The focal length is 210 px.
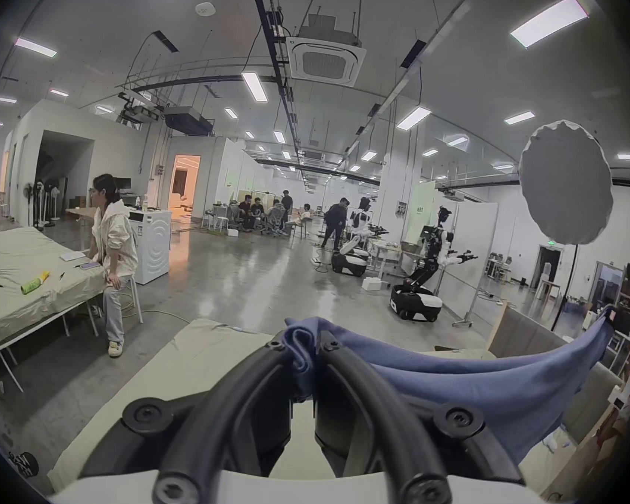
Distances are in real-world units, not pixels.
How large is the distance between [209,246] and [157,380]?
4124 mm

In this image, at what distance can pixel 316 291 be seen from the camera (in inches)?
123.45

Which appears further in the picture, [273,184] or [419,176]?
[273,184]

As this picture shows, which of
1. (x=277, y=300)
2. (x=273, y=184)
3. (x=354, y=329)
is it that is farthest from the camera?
(x=273, y=184)

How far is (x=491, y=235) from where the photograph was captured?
2.255 m

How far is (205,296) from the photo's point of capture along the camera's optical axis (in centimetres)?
219.4

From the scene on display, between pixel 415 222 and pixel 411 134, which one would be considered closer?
pixel 415 222

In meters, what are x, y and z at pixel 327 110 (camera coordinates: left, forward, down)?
(-0.527, 6.763, -5.305)

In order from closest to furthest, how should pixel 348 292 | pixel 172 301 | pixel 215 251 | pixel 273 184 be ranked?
pixel 172 301
pixel 348 292
pixel 215 251
pixel 273 184

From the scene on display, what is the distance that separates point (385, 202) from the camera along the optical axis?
605.0 cm

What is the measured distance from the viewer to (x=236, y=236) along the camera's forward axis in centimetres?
579.2

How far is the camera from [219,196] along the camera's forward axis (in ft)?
21.636

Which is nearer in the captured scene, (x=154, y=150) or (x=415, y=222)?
(x=415, y=222)

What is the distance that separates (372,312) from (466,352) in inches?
63.42

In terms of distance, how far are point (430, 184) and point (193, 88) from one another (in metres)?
8.064

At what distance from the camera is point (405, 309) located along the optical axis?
100.72 inches

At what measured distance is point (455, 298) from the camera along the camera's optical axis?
9.444 feet

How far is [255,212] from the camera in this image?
6.923 meters

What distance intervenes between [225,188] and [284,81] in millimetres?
4334

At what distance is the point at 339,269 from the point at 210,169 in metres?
5.451

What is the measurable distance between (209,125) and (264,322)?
6.824m

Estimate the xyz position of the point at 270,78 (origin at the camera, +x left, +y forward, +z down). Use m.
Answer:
(0.868, 3.252, -3.503)

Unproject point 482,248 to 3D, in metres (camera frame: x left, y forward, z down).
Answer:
(-2.391, 2.421, -0.018)
